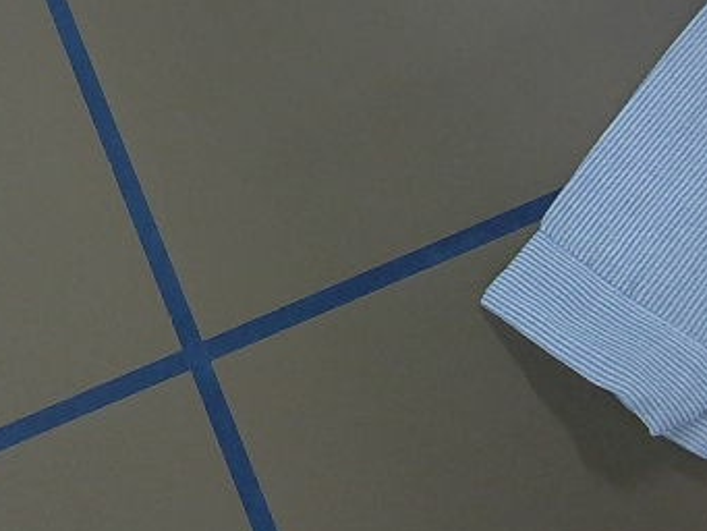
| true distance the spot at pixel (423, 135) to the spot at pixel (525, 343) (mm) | 107 |
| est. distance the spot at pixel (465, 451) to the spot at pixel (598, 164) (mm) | 146 |
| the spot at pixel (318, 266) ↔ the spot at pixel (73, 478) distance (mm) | 148 |
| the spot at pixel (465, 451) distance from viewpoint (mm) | 439 |
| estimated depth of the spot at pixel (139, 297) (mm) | 451 |
